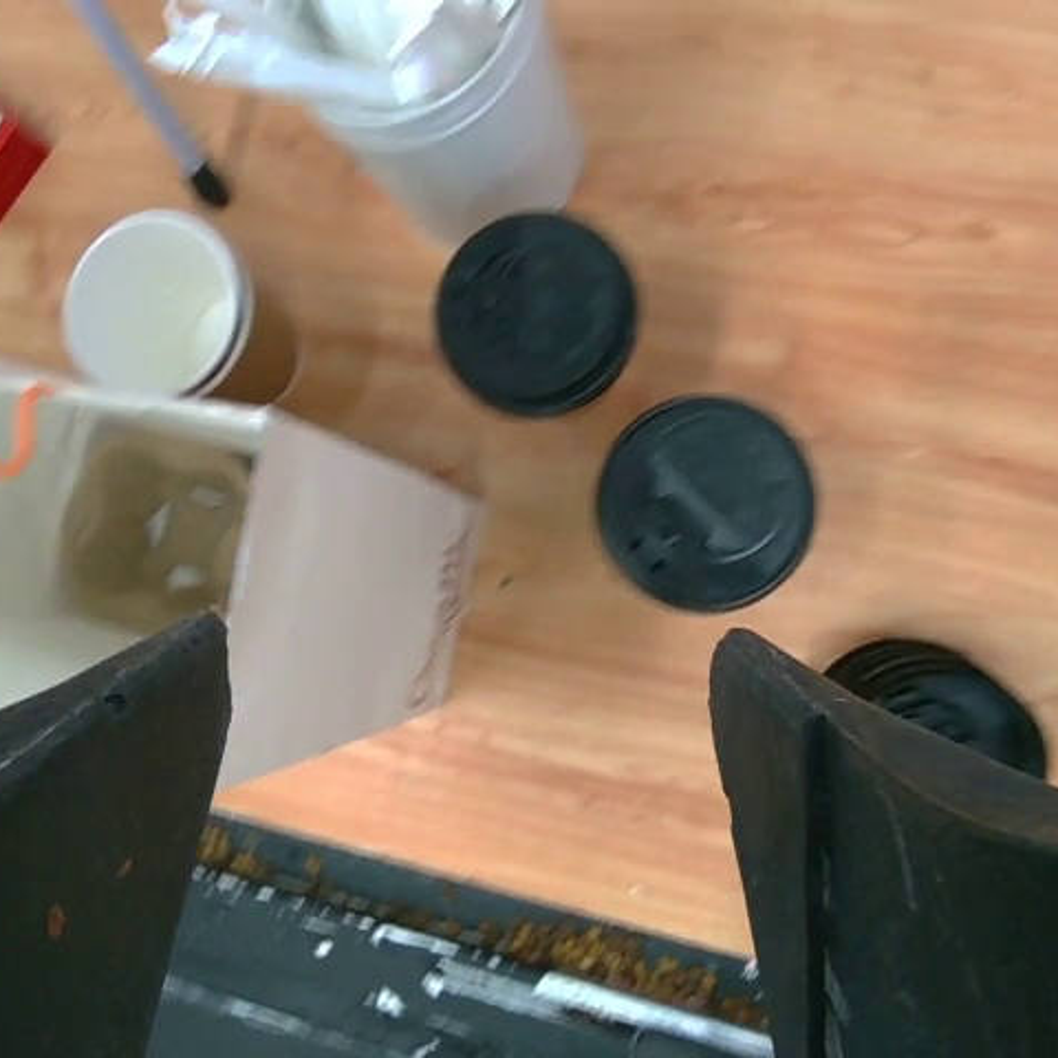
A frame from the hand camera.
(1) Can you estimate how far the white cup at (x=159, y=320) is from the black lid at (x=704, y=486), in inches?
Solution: 10.2 inches
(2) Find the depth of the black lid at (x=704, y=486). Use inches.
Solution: 15.0 inches
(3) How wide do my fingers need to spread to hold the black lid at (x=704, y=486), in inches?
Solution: 3.3 inches
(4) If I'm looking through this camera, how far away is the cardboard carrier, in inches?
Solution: 21.0 inches
